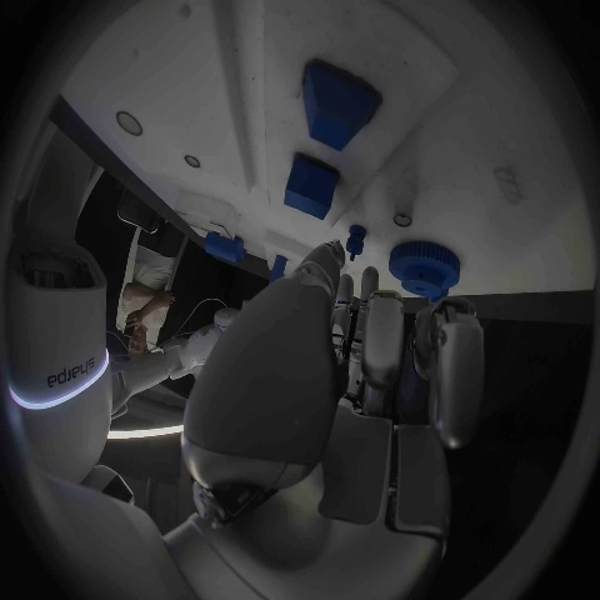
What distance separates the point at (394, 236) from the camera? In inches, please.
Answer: 4.6 inches
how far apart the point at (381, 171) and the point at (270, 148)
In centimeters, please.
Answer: 5.5 centimeters
